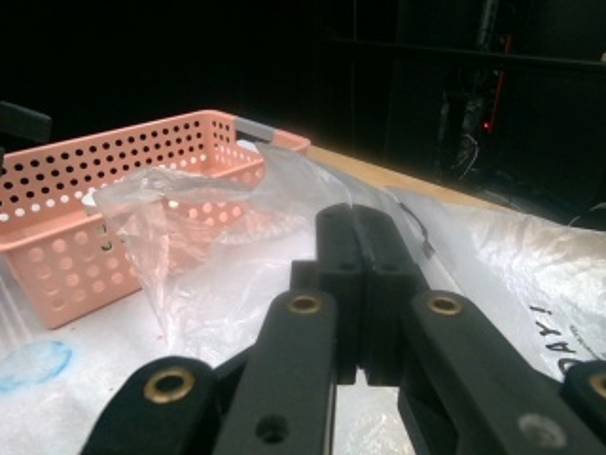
How much distance separates the camera from the spot at (141,101), in cm? Digits only. -> 111.5
Find the distance between the spot at (570,110) and the camera. In cm, please. Digits only. -> 160.1
Say which is nearer to the lens: the spot at (173,54) or the spot at (519,25). -> spot at (173,54)
distance camera the spot at (97,33)
In cm, please. Digits only. -> 99.0
Please compare the spot at (31,260) and the spot at (381,145) and say which is nearer to the camera. -> spot at (31,260)
How far is the spot at (173,54) to the spot at (381,145), in cm? Digits only. -> 82.6
